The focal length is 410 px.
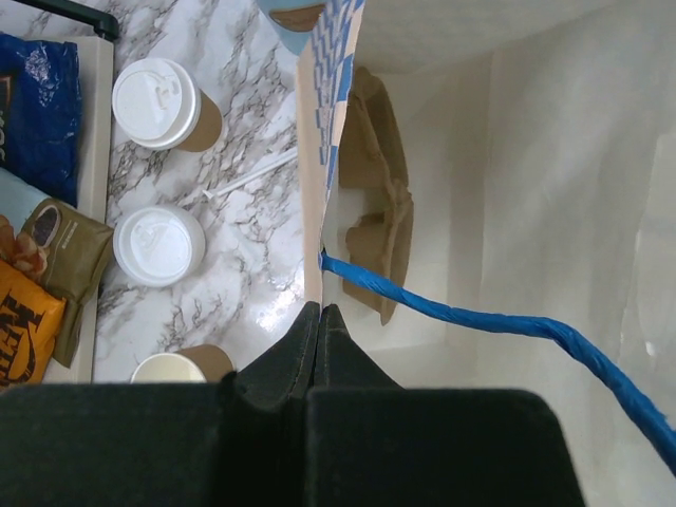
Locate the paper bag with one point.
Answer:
(549,157)

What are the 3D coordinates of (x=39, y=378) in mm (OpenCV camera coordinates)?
(-372, 148, 506)

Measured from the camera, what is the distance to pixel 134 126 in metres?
0.40

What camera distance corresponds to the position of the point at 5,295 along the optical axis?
0.47 meters

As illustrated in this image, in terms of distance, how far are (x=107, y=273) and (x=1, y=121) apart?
0.21 m

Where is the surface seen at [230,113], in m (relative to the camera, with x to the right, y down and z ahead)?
(-0.131, -0.172, 0.490)

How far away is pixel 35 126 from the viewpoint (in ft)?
1.49

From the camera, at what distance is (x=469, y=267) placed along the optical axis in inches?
11.82

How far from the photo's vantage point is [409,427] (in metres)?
0.03

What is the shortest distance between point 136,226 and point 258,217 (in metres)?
0.14

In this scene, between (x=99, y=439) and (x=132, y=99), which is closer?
(x=99, y=439)

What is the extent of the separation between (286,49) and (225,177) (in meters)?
0.17

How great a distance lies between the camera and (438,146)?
11.19 inches

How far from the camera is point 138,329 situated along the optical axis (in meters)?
0.52

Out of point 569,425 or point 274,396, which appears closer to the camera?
point 274,396

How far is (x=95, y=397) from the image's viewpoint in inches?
1.31

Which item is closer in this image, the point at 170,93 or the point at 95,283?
the point at 170,93

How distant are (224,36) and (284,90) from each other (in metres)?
0.10
